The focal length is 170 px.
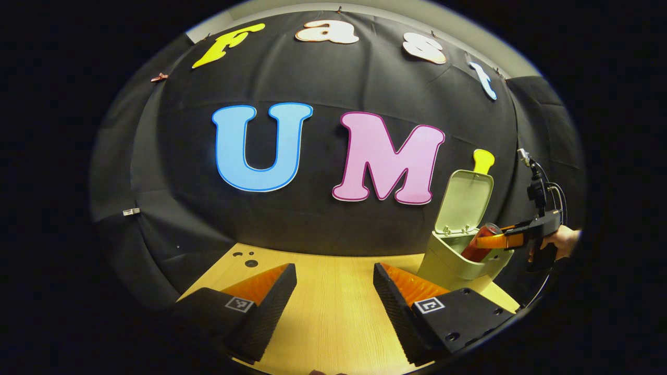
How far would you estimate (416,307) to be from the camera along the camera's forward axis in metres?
0.06

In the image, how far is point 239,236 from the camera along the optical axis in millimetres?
604

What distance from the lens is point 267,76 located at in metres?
0.38

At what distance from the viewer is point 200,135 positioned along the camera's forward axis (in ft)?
1.34

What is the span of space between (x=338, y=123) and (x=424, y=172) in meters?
0.34

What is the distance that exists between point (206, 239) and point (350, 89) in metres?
0.89

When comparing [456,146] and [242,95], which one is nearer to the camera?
[242,95]

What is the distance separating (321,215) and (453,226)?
42.3 centimetres

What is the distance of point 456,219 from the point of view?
1.238 ft

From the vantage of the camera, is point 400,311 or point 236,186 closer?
point 400,311

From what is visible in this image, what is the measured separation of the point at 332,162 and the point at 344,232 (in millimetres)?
282

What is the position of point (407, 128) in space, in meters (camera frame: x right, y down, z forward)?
(0.237, -0.234, 0.464)

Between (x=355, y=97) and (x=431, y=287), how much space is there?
527 mm

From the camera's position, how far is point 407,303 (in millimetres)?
73

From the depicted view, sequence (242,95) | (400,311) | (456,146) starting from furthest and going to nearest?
(456,146) > (242,95) > (400,311)

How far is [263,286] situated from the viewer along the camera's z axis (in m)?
0.10

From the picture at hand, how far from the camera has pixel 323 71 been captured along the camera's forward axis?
0.39m

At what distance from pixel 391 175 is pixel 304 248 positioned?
1.479 ft

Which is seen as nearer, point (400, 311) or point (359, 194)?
point (400, 311)

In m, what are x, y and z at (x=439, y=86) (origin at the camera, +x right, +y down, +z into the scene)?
(0.405, -0.464, 0.415)

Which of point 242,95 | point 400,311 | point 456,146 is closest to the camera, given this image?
point 400,311

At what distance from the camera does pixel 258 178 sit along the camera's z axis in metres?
0.47

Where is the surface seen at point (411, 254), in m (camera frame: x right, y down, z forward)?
(0.355, 0.325, 0.654)
